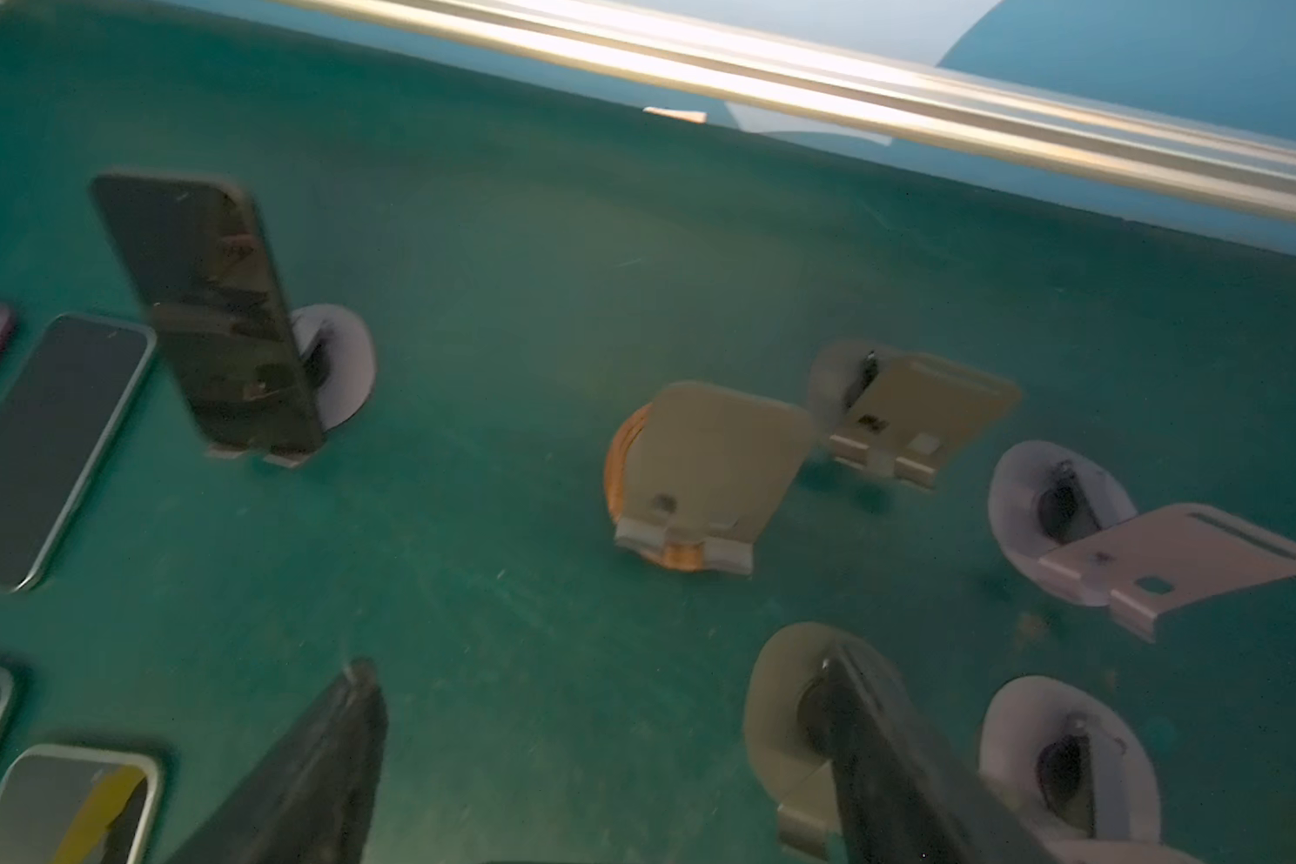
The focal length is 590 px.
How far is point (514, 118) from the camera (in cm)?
45.5
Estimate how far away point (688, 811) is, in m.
0.28
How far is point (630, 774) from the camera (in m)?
0.28
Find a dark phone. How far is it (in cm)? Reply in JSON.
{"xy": [181, 224], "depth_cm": 25.1}
